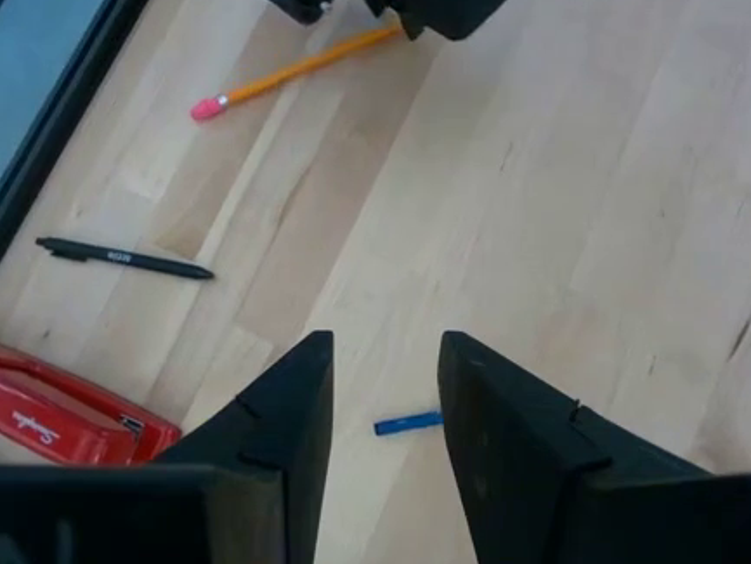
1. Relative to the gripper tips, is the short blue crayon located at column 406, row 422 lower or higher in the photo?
lower
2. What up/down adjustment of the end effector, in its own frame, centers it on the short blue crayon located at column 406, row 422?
0.154 meters down
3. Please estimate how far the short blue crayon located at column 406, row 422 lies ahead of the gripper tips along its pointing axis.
approx. 0.194 meters
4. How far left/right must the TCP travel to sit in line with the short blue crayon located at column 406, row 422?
0.031 meters to the right
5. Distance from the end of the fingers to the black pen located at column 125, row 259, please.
approx. 0.339 meters
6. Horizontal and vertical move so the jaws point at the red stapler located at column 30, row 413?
0.195 meters to the left, 0.143 meters down
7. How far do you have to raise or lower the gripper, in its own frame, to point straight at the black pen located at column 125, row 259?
0.080 meters down
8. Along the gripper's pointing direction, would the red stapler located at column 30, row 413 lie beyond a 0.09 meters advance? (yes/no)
yes
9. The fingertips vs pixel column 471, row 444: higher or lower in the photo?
higher
